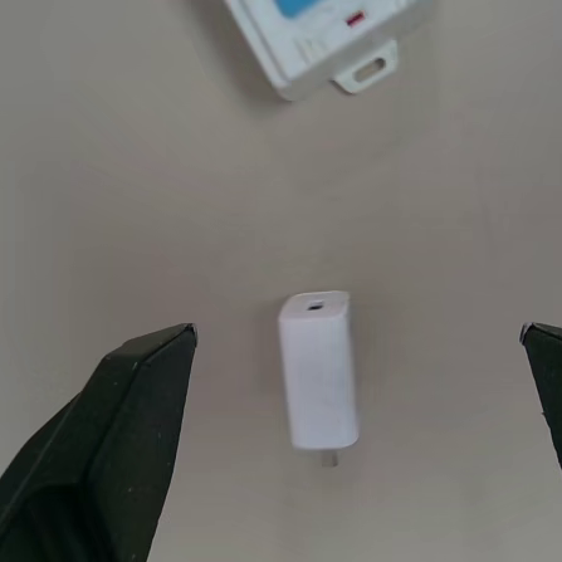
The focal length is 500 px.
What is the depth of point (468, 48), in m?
0.165
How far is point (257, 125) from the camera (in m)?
0.181
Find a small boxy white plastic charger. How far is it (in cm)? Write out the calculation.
Location: (313, 321)
Endpoints: (312, 294), (324, 450)
Span in the image = sqrt((324 - 312)^2 + (450 - 294)^2) = 156 px
Actual span: about 5.6 cm
Distance from the camera = focal length * actual span / span in the image = 500 * 5.6 / 156 = 17.9 cm
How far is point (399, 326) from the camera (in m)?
0.192
